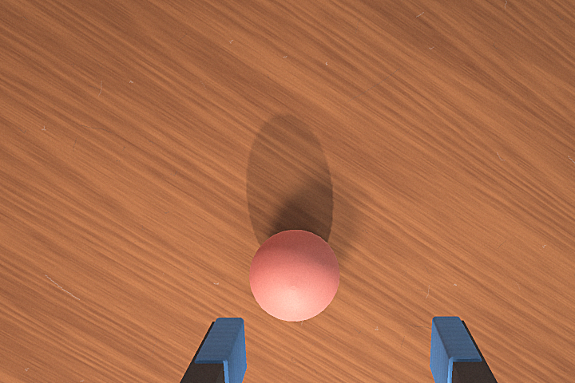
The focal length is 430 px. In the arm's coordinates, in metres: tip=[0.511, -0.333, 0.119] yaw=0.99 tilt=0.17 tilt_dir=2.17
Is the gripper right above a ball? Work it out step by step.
Ball: pixel (294, 275)
Going straight down, the gripper lands at: (326, 270)
Error right in the image ≈ -0.019 m
Error up in the image ≈ 0.000 m
Image right, in the arm's axes = (cos(yaw), sin(yaw)) = (cos(0.99), sin(0.99)) = (0.549, 0.836)
Image up, in the arm's axes = (-sin(yaw), cos(yaw)) = (-0.836, 0.549)
Move = error right × image right + error up × image up = -0.019 × (0.549, 0.836) + 0.000 × (-0.836, 0.549) = (-0.010, -0.016) m
New position = tip + move = (0.511, -0.333) + (-0.010, -0.016) = (0.501, -0.349) m
Length of the move = √((-0.010)² + (-0.016)²) = 0.019 m
Lined up (within 0.02 m)? 0.019 < 0.02, so yes
